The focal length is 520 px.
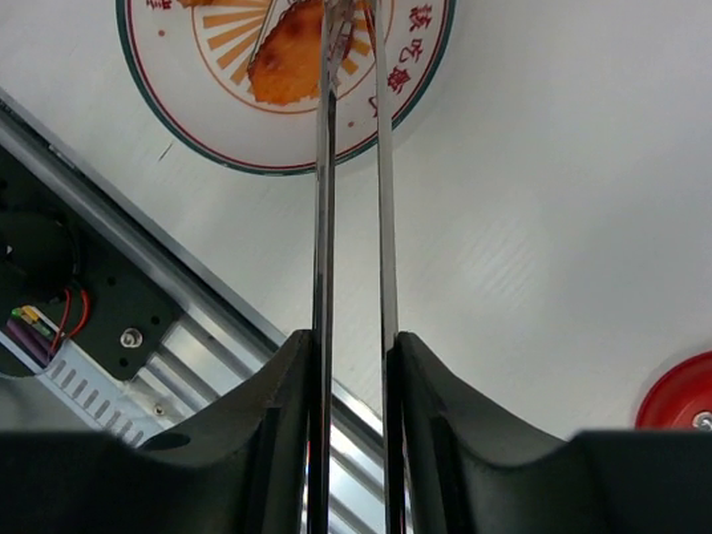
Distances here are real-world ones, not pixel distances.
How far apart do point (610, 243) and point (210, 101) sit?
255 millimetres

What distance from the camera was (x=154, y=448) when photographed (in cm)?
6.9

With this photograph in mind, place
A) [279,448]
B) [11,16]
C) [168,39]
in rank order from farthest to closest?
[11,16] → [168,39] → [279,448]

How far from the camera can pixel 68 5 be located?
13.37 inches

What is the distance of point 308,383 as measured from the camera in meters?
0.132

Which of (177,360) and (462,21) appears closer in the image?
(462,21)

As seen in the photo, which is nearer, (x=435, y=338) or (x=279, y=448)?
(x=279, y=448)

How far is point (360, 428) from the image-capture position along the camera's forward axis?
346 mm

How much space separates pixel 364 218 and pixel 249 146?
82 mm

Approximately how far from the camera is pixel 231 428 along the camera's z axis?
8.1 cm

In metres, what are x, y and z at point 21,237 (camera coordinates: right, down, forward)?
(-0.199, -0.018, 0.310)

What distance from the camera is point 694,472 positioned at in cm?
3.2

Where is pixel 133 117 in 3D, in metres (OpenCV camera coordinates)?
(-0.146, -0.098, 0.342)

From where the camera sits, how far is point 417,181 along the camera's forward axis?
31.6 centimetres

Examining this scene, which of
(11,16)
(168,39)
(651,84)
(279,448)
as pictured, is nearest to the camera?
(279,448)

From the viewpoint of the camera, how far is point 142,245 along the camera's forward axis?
1.154 ft

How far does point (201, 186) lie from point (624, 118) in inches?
10.22

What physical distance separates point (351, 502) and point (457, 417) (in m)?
0.298

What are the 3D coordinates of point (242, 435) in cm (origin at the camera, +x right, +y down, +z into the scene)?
(-1.7, 2.4, 7.5)

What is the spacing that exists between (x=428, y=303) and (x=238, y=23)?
206 mm

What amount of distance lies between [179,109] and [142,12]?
6.2 cm

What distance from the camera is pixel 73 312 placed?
35.7 centimetres
